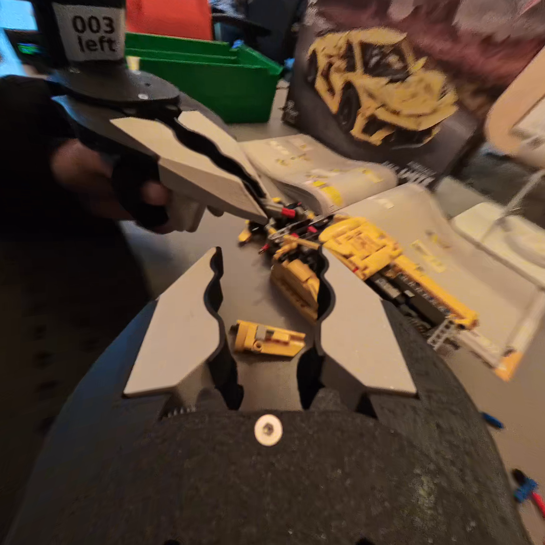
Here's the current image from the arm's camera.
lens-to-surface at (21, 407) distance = 13.2 centimeters
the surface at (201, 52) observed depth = 55.0 centimeters
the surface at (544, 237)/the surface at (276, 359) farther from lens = the surface at (544, 237)
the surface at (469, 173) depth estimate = 237.6 centimeters
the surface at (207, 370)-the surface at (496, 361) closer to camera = the surface at (207, 370)
